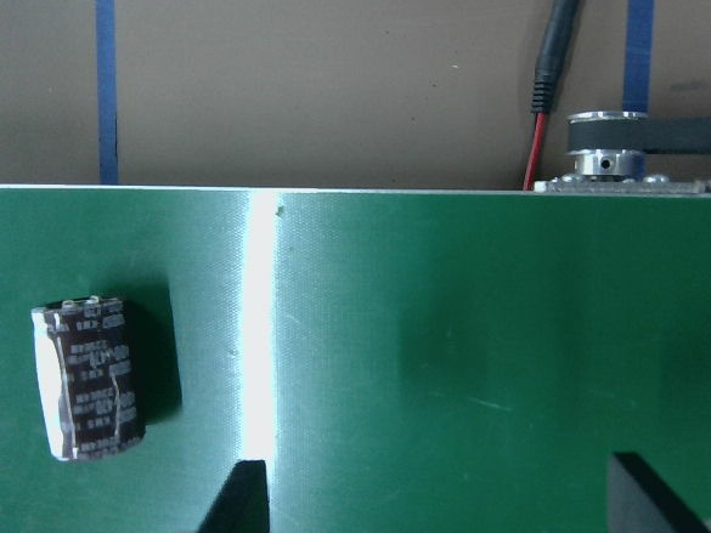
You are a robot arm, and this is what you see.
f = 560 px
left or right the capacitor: Left
